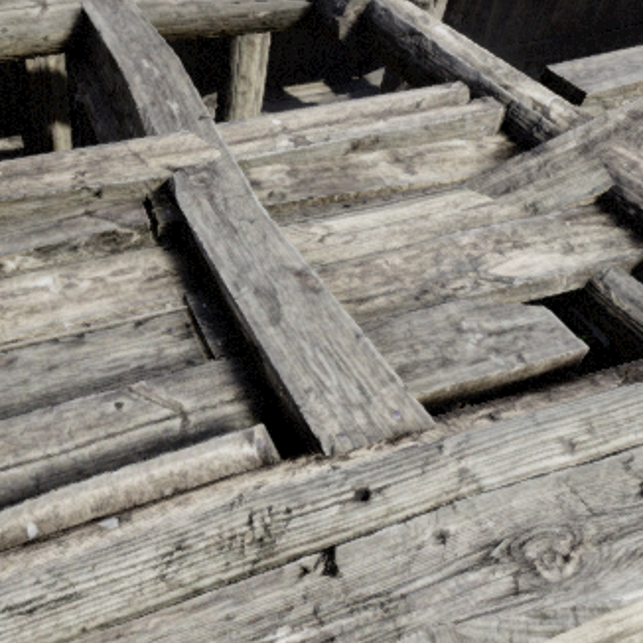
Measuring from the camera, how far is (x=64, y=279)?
2.70 m

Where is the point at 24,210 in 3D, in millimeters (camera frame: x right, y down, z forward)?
(-1450, -544, 2868)

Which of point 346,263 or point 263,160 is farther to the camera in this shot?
point 263,160

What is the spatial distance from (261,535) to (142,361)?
3.16ft

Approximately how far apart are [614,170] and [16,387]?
9.87 feet

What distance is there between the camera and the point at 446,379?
2471 mm

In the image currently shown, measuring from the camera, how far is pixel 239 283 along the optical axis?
256 cm

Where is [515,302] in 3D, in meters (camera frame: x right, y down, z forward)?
(0.84, -0.09, 3.01)

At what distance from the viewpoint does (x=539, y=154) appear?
11.6 ft

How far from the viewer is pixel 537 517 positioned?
1.95m

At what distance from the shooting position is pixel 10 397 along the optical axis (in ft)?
7.37

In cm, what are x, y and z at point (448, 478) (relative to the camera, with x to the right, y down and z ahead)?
(36, 46, 198)

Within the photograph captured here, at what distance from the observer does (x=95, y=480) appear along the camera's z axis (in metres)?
1.90

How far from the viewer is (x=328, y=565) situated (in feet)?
5.79

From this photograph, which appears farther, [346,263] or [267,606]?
[346,263]

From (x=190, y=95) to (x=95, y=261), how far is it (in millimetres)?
1411

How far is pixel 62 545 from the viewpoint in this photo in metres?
1.69

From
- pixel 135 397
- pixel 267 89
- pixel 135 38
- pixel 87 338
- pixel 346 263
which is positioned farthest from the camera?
pixel 267 89

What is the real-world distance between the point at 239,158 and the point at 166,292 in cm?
96

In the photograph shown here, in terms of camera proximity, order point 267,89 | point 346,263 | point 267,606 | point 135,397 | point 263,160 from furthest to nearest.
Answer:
point 267,89 > point 263,160 > point 346,263 > point 135,397 > point 267,606

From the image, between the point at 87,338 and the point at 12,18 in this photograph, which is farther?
the point at 12,18

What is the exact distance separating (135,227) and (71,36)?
2.63m

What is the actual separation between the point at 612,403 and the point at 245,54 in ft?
19.8
